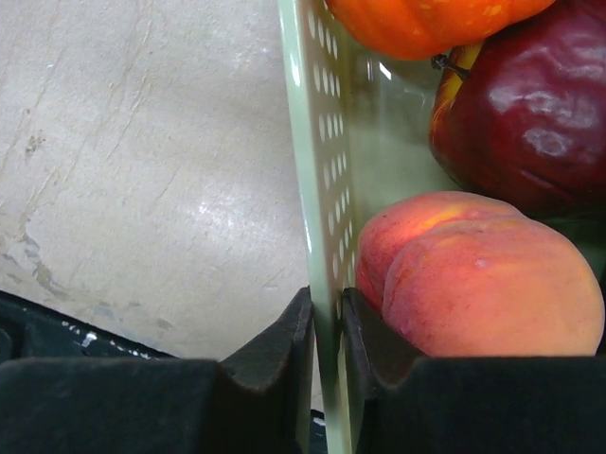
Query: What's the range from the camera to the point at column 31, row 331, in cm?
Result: 25.3 cm
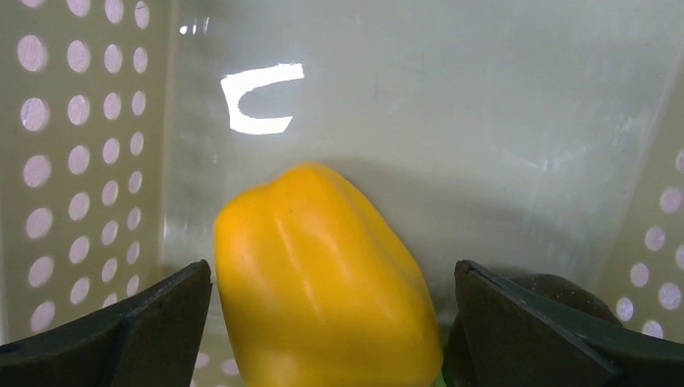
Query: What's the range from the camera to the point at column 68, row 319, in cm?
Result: 13.3 cm
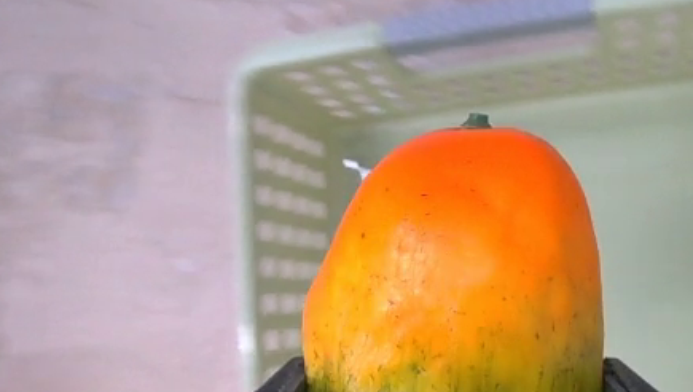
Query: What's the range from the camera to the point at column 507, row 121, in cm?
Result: 33.1 cm
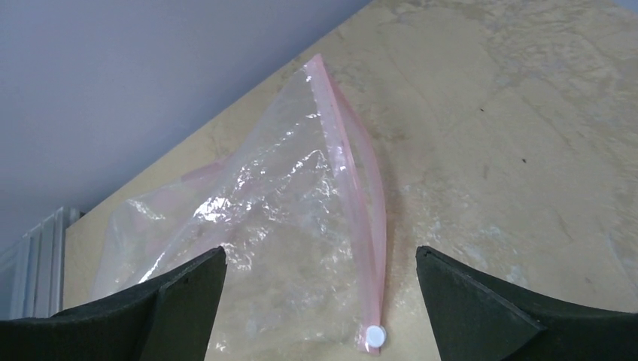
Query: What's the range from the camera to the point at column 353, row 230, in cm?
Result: 22.3 cm
